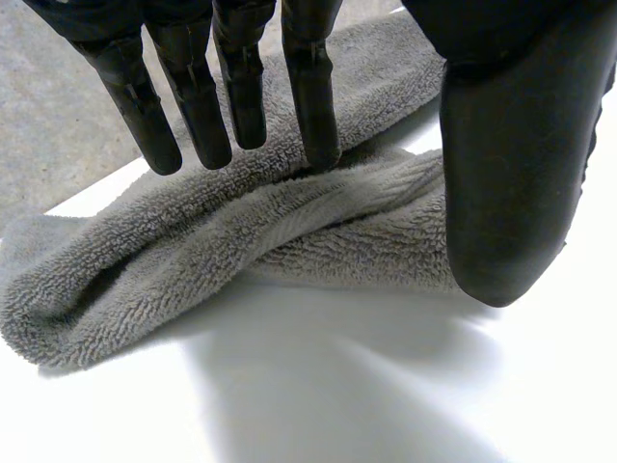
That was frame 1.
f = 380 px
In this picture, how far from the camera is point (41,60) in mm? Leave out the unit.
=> 508
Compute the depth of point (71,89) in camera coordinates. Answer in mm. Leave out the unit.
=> 536
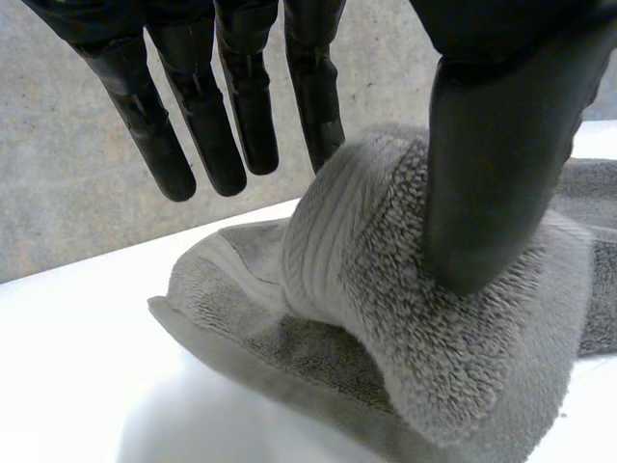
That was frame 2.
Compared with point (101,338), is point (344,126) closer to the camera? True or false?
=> false
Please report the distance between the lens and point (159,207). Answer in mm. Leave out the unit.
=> 608
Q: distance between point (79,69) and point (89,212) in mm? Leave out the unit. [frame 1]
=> 216
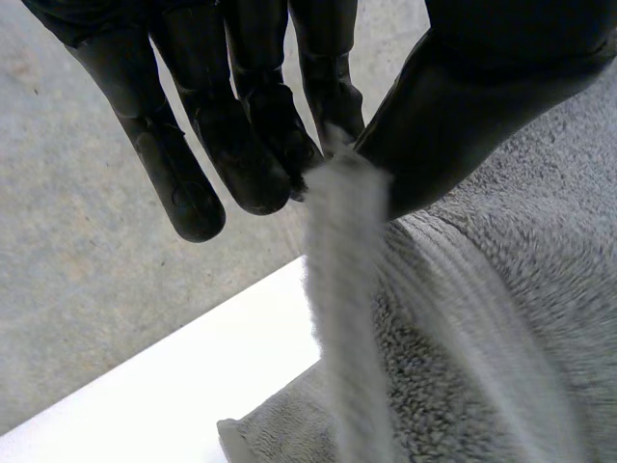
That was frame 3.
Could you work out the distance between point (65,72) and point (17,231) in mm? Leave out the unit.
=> 217
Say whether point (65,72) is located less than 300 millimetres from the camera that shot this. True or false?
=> false
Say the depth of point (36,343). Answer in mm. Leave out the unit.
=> 490
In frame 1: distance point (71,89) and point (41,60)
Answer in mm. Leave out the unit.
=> 46
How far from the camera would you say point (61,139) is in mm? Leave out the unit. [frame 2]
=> 538
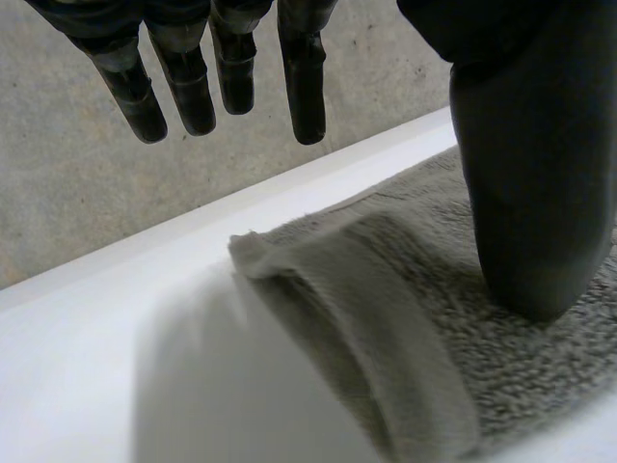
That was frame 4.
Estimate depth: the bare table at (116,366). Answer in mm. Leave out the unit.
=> 251
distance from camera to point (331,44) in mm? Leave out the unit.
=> 593
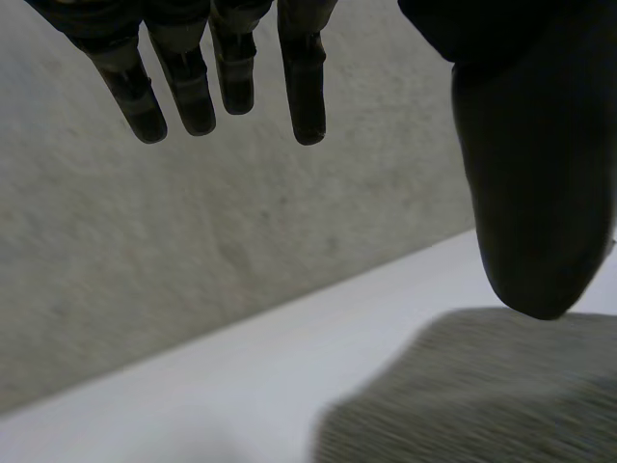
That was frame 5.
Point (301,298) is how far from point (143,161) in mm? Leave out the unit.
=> 326
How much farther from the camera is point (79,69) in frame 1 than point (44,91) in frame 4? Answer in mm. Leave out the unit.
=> 76
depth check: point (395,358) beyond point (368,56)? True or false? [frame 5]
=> false
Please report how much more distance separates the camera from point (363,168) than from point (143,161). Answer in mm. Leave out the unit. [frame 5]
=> 196
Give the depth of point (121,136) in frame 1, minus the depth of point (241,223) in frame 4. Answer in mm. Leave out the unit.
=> 157
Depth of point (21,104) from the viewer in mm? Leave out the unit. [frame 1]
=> 507
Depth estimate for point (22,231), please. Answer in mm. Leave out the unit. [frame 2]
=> 548
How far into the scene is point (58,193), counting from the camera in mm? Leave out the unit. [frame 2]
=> 553
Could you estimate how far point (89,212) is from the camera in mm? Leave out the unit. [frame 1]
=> 489
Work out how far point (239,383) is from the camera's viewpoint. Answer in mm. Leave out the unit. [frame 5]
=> 404
